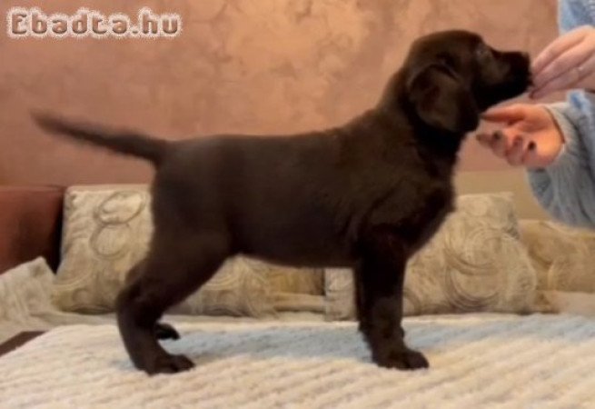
Question: Next: overall length of the chocolate labrador puppy. (Unit: metres) A rough figure will do.
Answer: The span of the chocolate labrador puppy along its longest direction is 0.5 m.

Question: How far off is the chocolate labrador puppy from whoever took this picture? (Unit: metres) A rough figure will do.
Answer: The distance between the lens and the chocolate labrador puppy is 1.4 m.

Question: If I drew a straight line from the chocolate labrador puppy near (312, 194) to the beige patterned pillow near (125, 244), how long would it be? (Unit: metres) A rough figure will do.
Answer: The chocolate labrador puppy near (312, 194) and the beige patterned pillow near (125, 244) are 1.1 m apart.

Question: Where along the depth axis is the beige patterned pillow near (125, 244), counting from the camera? (Unit: metres) A rough figure will do.
Answer: From the lens, the beige patterned pillow near (125, 244) is about 2.4 m away.

